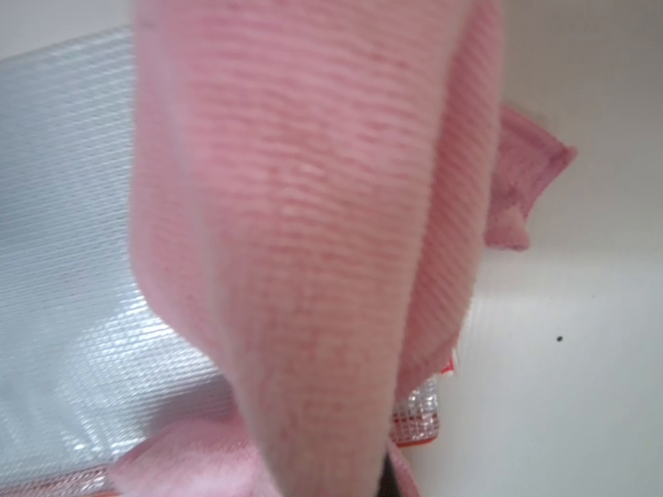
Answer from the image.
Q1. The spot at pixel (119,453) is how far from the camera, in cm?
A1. About 15.0 cm.

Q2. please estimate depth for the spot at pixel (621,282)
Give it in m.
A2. About 0.129 m.

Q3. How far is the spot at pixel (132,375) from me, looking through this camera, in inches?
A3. About 5.4 in.

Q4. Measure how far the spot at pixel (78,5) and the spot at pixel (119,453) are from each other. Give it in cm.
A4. About 16.6 cm.

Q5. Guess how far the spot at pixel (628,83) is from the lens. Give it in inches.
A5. About 4.3 in.

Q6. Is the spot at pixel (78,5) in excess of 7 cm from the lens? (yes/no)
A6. Yes.

